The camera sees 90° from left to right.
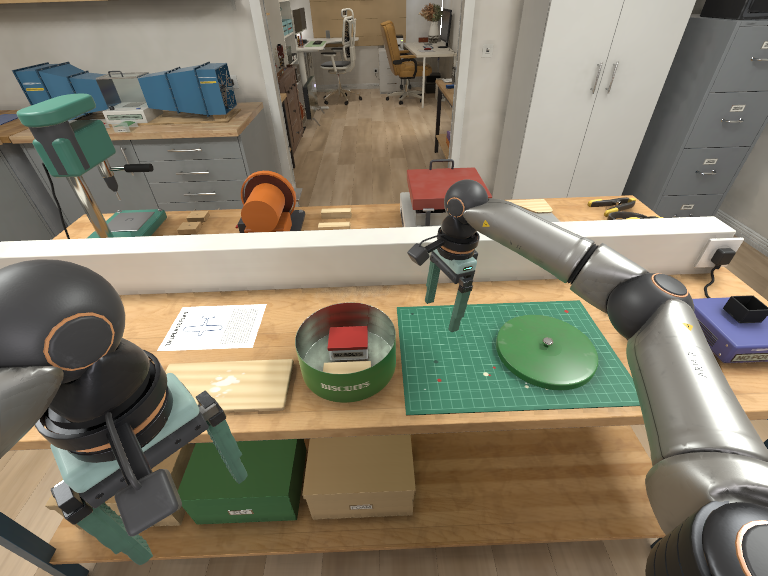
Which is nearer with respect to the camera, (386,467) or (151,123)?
(386,467)

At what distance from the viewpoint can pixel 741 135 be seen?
2367 millimetres

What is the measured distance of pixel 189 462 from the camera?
1157 millimetres

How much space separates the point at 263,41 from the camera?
8.242ft

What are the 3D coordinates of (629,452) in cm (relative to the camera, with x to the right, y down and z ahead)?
(85.9, 57.6, 133.6)

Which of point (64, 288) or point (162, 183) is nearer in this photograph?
point (64, 288)

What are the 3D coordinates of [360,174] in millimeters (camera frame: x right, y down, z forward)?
(-242, -1167, 3926)

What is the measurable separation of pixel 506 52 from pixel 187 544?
123.29 inches

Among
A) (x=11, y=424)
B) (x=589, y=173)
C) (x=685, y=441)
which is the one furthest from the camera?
(x=589, y=173)

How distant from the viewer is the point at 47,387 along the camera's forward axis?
185 mm

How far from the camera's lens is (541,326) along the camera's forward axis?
2.770ft

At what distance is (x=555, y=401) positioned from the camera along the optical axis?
0.712 m

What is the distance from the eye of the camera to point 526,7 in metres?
2.387

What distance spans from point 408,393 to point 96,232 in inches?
41.18

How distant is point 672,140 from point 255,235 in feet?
9.116

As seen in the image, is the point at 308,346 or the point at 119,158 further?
the point at 119,158

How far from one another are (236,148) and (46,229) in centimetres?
142.7

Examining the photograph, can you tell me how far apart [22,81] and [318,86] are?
580.3 cm

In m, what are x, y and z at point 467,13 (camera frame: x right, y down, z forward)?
(0.536, -1.764, 2.453)

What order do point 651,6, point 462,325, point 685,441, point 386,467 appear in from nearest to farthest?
point 685,441 < point 462,325 < point 386,467 < point 651,6

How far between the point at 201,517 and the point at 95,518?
1.092 metres

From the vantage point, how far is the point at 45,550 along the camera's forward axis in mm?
1105

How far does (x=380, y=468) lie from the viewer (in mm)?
1130
